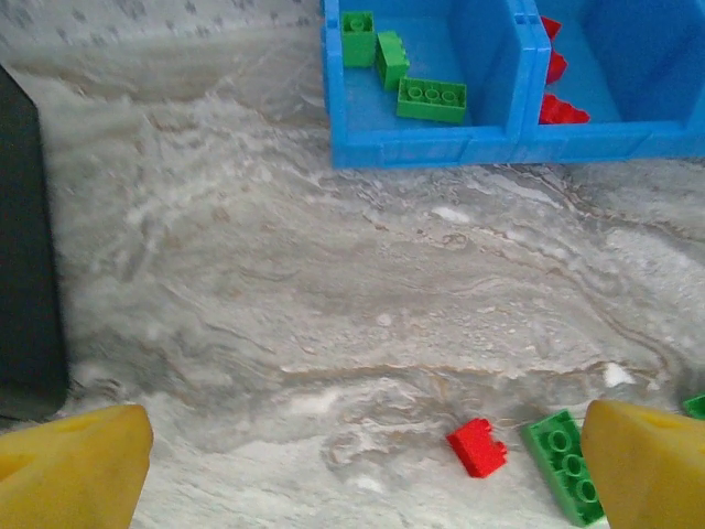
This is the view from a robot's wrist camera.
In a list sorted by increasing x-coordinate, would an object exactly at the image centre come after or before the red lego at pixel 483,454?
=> before
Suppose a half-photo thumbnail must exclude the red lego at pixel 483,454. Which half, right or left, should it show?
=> left
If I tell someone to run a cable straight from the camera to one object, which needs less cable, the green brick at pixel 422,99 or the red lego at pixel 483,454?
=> the red lego
